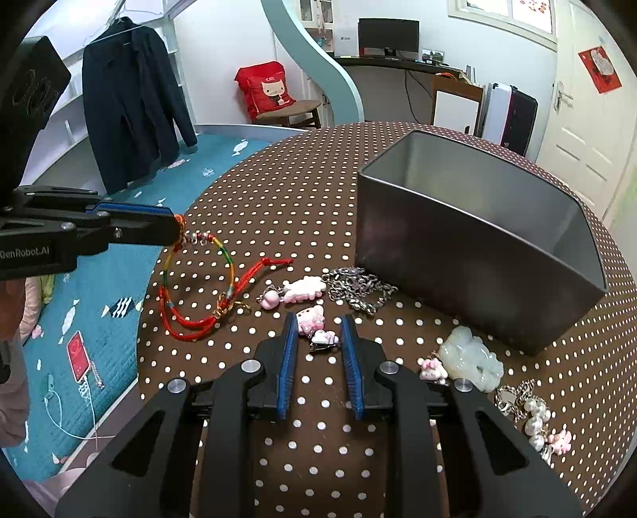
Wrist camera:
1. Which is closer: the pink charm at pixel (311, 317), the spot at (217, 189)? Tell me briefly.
That's the pink charm at pixel (311, 317).
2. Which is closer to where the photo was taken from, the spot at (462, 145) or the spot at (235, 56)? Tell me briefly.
It looks like the spot at (462, 145) is nearer.
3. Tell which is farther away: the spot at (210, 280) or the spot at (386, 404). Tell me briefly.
Probably the spot at (210, 280).
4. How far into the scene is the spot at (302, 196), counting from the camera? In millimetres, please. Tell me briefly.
It's 221 mm away.
